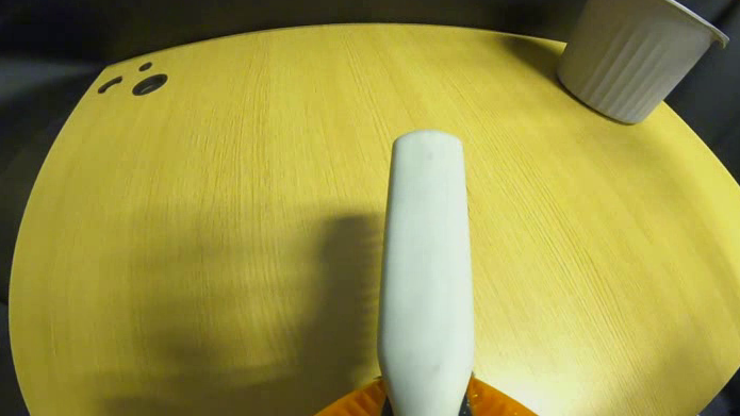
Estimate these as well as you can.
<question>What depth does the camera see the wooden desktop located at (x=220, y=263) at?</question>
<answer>~226 mm</answer>
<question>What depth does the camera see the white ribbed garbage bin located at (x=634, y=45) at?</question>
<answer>~288 mm</answer>
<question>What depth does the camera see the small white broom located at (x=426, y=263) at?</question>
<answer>~121 mm</answer>
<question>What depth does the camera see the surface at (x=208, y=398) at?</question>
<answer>~168 mm</answer>
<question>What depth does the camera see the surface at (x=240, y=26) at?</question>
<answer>~404 mm</answer>
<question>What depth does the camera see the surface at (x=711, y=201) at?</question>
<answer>~331 mm</answer>
